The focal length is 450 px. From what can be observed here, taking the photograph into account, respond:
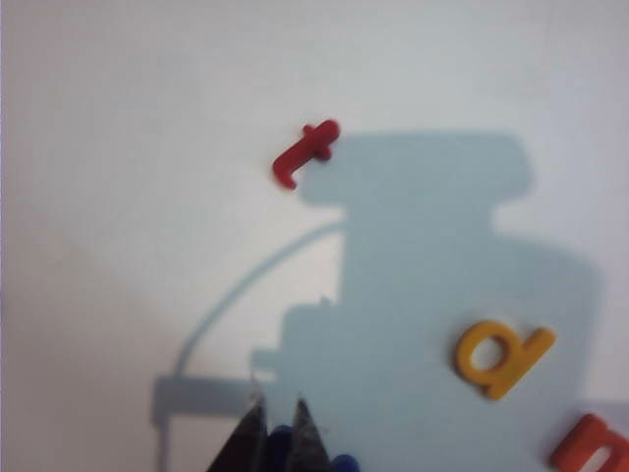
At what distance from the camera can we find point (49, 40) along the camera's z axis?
193mm

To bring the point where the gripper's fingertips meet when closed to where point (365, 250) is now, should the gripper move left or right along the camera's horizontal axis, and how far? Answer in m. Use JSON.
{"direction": "right", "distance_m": 0.026}

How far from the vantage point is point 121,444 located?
0.181 meters

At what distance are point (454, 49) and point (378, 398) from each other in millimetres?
134

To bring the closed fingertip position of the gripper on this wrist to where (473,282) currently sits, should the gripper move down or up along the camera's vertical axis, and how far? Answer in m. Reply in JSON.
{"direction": "up", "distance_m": 0.020}

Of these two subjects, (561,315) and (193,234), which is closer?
(561,315)

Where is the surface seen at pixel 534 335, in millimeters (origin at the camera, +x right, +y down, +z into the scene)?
(76, 36, 159)

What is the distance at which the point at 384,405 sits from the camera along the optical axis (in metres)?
0.167

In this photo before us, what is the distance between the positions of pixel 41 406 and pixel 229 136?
137 millimetres

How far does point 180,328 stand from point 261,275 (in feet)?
0.130

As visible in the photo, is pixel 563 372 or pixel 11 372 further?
pixel 11 372

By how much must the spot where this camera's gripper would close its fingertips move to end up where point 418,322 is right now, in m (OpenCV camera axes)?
(0.045, -0.005, 0.071)

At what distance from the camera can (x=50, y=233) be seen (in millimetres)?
189

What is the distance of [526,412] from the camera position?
6.31 inches

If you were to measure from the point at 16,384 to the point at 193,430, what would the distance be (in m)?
0.080

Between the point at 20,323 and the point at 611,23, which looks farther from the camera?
the point at 20,323

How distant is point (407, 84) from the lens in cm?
17.0

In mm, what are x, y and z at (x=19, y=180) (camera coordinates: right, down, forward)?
(-129, -23, 192)

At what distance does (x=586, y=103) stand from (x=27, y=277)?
0.756ft

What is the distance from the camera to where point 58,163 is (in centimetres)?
19.0

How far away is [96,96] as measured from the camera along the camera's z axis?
0.188 m

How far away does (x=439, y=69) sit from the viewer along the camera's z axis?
0.169m

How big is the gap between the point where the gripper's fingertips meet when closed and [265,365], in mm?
80

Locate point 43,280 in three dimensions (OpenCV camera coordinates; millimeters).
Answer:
(-116, 19, 189)

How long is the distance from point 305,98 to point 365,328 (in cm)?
9.2
